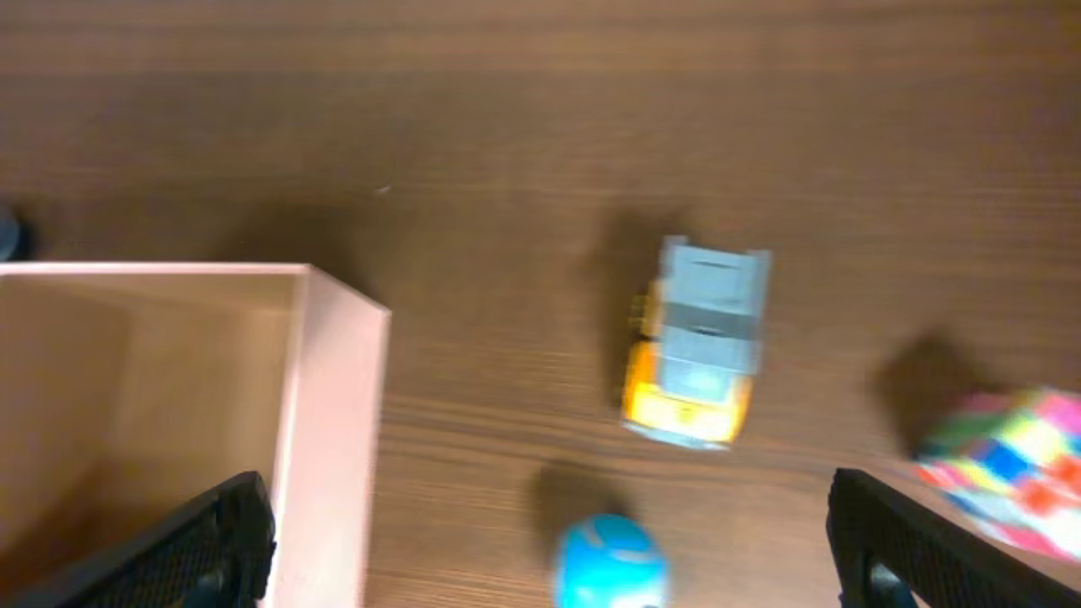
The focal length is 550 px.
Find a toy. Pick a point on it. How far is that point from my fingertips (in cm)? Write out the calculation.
Where the fingertips would meet: pixel (534, 503), depth ≈ 9.5 cm
Toy: pixel (693, 369), depth ≈ 27.2 cm
Ahead = object depth - fingertip depth = 27.2 - 9.5 = 17.7 cm
Right of the fingertips ≈ 7.8 cm
Down from the fingertips ≈ -0.2 cm
Straight-line distance = √(ahead² + right² + down²) = √(17.7² + 7.8² + (-0.2)²) = 19.3 cm
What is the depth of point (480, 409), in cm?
34.1
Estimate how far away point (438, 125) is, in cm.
39.2
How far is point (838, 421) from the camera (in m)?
0.319
